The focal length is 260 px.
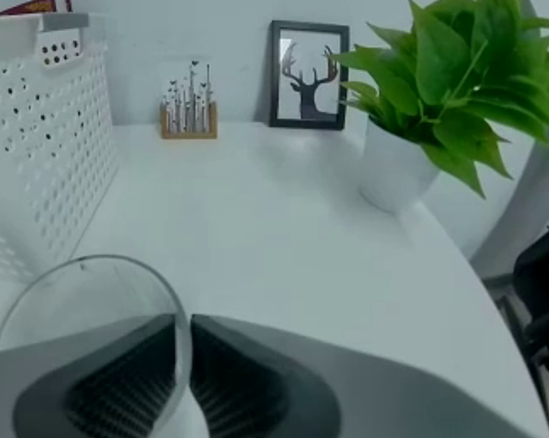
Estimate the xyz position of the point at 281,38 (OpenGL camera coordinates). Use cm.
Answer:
(3.2, 32.0, -41.0)

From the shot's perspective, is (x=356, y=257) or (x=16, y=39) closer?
(x=16, y=39)

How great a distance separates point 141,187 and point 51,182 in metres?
0.151

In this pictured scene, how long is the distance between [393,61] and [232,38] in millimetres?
331

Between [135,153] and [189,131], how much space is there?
0.360 feet

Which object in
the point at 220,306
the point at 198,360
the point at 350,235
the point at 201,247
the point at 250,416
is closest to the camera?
the point at 250,416

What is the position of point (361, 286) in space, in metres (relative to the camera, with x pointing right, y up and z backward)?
(0.081, -0.061, -0.245)

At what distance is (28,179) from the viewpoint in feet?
0.394

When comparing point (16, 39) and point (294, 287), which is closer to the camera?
point (16, 39)

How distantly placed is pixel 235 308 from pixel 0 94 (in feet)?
0.748

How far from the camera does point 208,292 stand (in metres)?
0.212

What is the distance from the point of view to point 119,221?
0.814 ft

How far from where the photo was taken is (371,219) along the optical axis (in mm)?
320

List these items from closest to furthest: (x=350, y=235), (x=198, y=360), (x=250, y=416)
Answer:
(x=250, y=416) < (x=198, y=360) < (x=350, y=235)

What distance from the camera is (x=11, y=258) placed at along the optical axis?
130mm

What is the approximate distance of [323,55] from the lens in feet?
1.435

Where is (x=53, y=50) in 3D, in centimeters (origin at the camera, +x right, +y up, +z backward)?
(-15.6, 12.8, -11.7)

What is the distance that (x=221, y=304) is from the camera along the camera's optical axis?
20.7 centimetres

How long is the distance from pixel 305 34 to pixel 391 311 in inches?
17.62

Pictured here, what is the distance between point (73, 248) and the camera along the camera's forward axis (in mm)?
197

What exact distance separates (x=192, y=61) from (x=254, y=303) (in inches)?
15.00

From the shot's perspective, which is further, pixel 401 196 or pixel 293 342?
pixel 401 196

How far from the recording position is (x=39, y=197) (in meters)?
0.136
